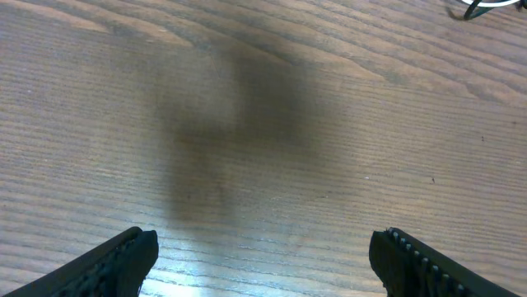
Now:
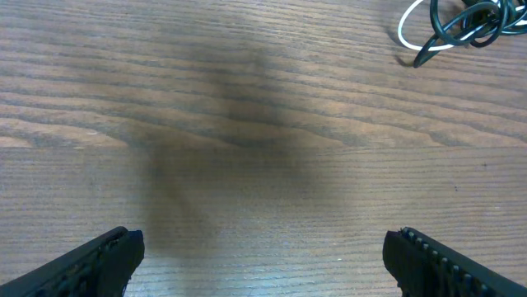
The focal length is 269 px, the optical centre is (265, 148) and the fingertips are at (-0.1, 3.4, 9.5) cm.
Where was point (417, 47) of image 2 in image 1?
[469, 1]
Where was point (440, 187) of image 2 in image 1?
[468, 135]
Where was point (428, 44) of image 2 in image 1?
[479, 1]
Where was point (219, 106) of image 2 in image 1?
[277, 25]
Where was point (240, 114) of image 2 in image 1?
[295, 37]
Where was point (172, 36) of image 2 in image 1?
out of view
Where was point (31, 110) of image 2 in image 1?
[111, 1]
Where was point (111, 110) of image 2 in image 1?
[180, 13]
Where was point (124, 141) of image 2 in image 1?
[190, 42]
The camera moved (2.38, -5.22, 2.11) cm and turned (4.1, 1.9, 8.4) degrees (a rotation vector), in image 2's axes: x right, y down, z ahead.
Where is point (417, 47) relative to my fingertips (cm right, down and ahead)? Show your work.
In image 1: (469, 1)
Lens distortion: small
Without the rotation = (469, 1) rotated by (-4.1, -1.9, -8.4) degrees = (427, 2)
Parallax in y = 2 - 47 = -45 px
Pixels from centre = 2 - 148 = -146 px
Depth = (focal length × move down - pixels from centre × move ahead) / parallax = (269 × (-5.22) - (-146) × 2.11) / (-45) = (-1404.18 - (-308.06)) / (-45) = -1096.12 / (-45) = 24.4 cm
Right of the camera ≈ 14.0 cm
Down from the camera ≈ -9.4 cm
Offset = (right, down, depth) - fingertips = (14.0, -9.4, 24.4) - (-0.1, 3.4, 9.5) = (14.1, -12.8, 14.9) cm
Between the fingers? no
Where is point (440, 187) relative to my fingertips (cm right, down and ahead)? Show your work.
In image 1: (468, 135)
Lens distortion: small
Without the rotation = (468, 135) rotated by (-4.1, -1.9, -8.4) degrees = (451, 126)
Parallax in y = 126 - 187 = -61 px
Pixels from centre = 126 - 148 = -22 px
Depth = (focal length × move down - pixels from centre × move ahead) / parallax = (269 × (-5.22) - (-22) × 2.11) / (-61) = (-1404.18 - (-46.42)) / (-61) = -1357.76 / (-61) = 22.3 cm
Right of the camera ≈ 14.7 cm
Down from the camera ≈ 3.2 cm
Offset = (right, down, depth) - fingertips = (14.7, 3.2, 22.3) - (-0.1, 3.4, 9.5) = (14.8, -0.2, 12.8) cm
Between the fingers? no
